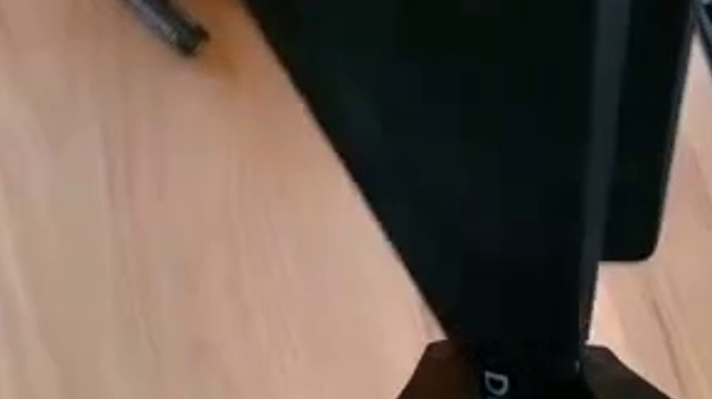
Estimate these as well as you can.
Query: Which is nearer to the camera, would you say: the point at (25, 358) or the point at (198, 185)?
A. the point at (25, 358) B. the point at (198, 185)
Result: A
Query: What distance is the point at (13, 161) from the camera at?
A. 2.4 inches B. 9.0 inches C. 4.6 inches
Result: B
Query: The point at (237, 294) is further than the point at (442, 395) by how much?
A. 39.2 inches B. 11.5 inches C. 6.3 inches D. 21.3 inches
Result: C
